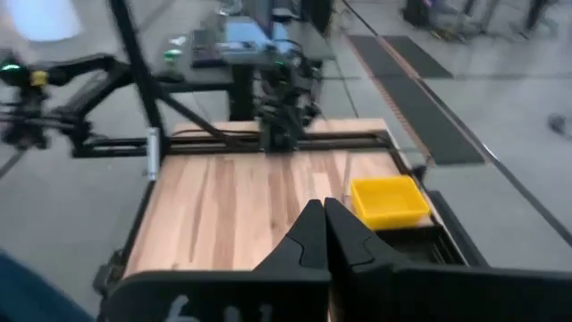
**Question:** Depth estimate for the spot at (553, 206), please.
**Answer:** About 191 centimeters.

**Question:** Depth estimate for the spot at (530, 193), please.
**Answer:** About 199 centimeters.

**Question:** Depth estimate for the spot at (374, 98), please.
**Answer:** About 296 centimeters.

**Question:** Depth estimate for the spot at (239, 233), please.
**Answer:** About 72 centimeters.

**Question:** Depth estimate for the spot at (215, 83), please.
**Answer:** About 124 centimeters.

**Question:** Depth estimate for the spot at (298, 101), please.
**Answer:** About 76 centimeters.

